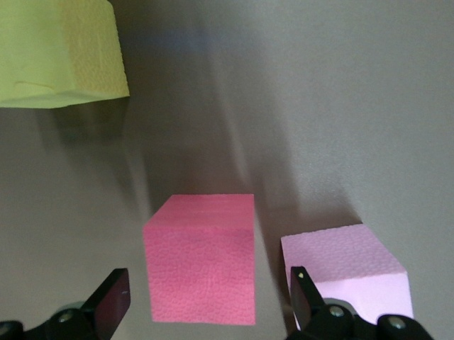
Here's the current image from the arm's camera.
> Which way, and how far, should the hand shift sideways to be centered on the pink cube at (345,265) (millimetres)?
Should be 75 mm to the right.
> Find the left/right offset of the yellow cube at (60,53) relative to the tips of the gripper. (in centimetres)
From here, 7.1 cm to the left.
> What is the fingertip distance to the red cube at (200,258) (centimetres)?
It measures 3.3 cm.
